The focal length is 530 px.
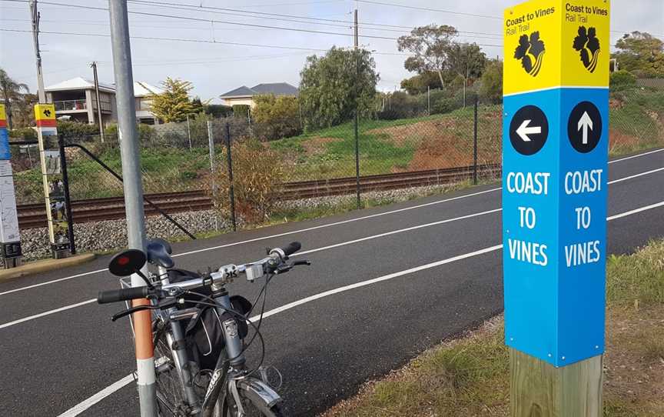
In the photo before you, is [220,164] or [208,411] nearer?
[208,411]

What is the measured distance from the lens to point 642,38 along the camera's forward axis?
178 ft

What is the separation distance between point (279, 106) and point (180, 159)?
81.9ft

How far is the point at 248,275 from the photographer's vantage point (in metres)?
2.37

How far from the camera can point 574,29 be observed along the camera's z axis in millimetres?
2086

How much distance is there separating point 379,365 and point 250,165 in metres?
7.64

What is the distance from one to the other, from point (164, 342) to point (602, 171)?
7.92 feet

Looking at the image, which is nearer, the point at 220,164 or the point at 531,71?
the point at 531,71

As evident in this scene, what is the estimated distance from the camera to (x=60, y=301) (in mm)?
6512

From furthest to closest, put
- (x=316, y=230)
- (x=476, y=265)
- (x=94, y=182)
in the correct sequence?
(x=94, y=182)
(x=316, y=230)
(x=476, y=265)

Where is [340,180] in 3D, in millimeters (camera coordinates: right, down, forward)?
(249, -866, 16219)

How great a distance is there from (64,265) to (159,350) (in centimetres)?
642

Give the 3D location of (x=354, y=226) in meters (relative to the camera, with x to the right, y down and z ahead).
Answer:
(0.43, 0.34, 9.99)

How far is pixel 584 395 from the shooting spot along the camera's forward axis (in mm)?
2312

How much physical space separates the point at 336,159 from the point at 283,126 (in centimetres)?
1365

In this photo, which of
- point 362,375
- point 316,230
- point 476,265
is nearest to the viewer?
point 362,375

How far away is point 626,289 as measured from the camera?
15.7 feet

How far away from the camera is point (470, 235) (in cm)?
826

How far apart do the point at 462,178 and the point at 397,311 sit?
37.0 ft

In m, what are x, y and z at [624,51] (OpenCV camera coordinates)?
(30.82, -16.48, 55.34)

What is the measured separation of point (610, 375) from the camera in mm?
3455

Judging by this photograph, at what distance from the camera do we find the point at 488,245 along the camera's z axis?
24.7ft
